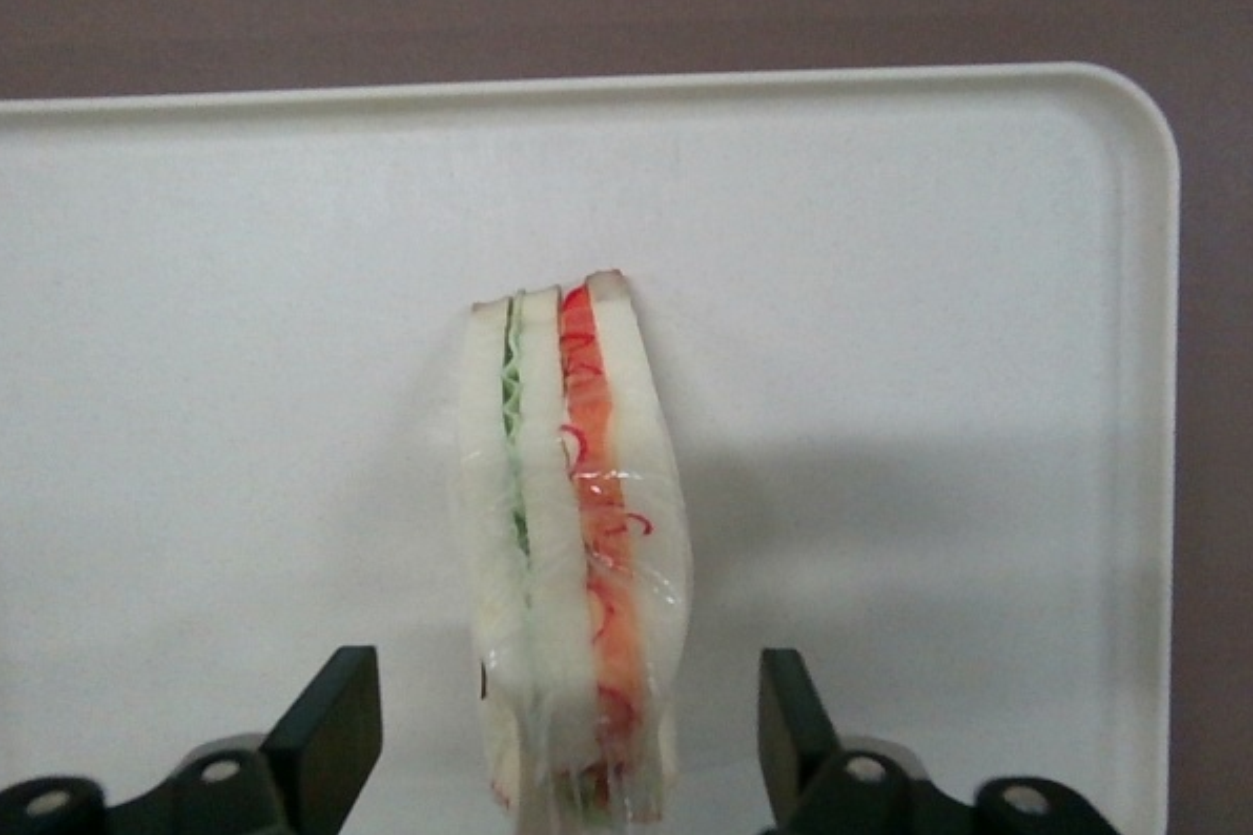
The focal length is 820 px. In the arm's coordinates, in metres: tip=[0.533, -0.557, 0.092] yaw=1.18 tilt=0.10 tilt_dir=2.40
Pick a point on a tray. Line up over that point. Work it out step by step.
Tray: at (902, 274)
Where the gripper would land: (573, 673)
Error right in the image ≈ 0.097 m
Error up in the image ≈ 0.087 m
Image right, in the arm's axes = (cos(yaw), sin(yaw)) = (cos(1.18), sin(1.18)) = (0.381, 0.925)
Image up, in the arm's axes = (-sin(yaw), cos(yaw)) = (-0.925, 0.381)
Move = error right × image right + error up × image up = 0.097 × (0.381, 0.925) + 0.087 × (-0.925, 0.381) = (-0.044, 0.123) m
Goal = tip + move = (0.533, -0.557) + (-0.044, 0.123) = (0.489, -0.434) m
Distance to move = √((-0.044)² + 0.123²) = 0.131 m
Lined up before moving (within 0.02 m)? 0.131 ≥ 0.02, so no
